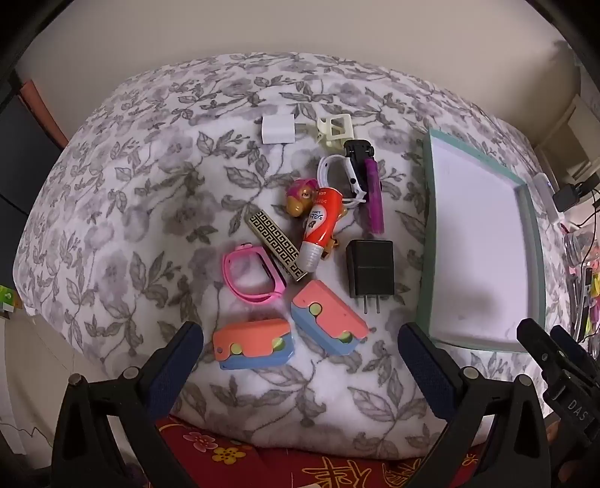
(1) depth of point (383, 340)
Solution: 203 mm
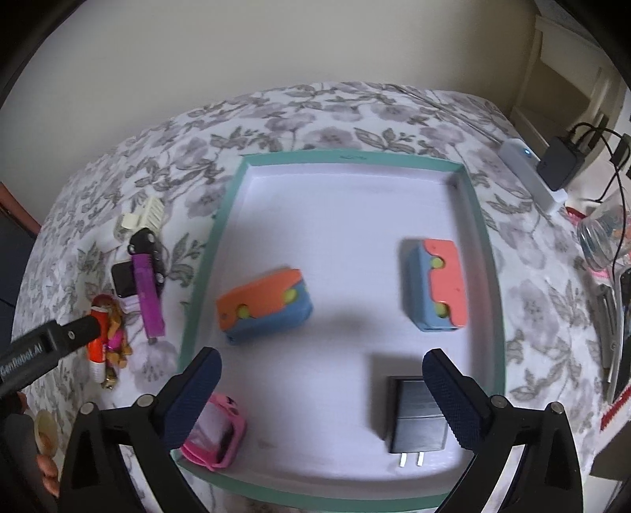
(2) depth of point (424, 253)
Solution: 171 mm
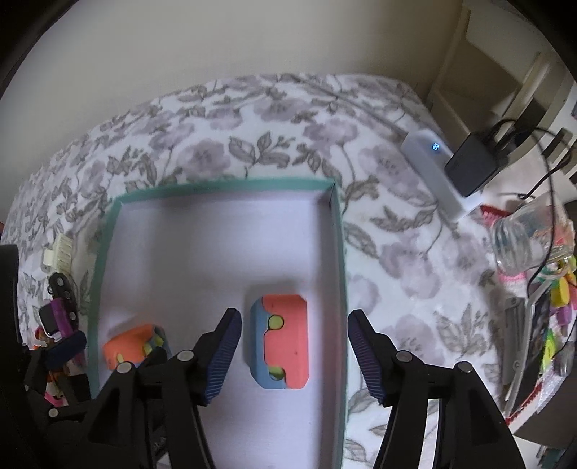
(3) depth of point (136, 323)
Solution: 165 mm
